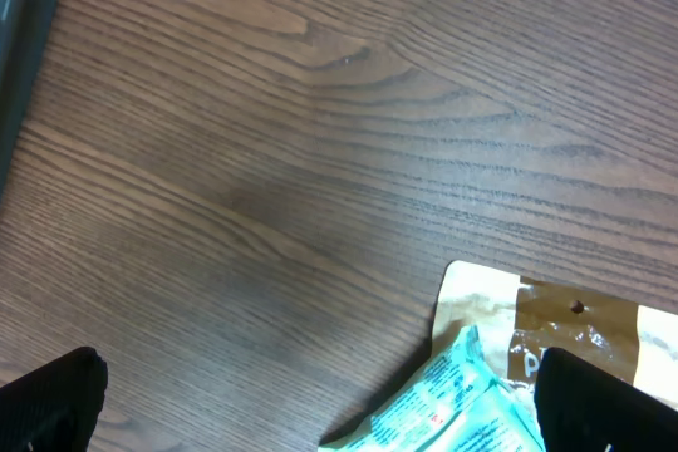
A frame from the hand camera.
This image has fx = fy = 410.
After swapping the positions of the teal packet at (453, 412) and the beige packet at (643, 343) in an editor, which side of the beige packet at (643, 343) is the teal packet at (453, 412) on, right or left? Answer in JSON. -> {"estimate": "right"}
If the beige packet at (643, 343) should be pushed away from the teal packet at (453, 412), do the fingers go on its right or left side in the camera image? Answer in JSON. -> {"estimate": "left"}
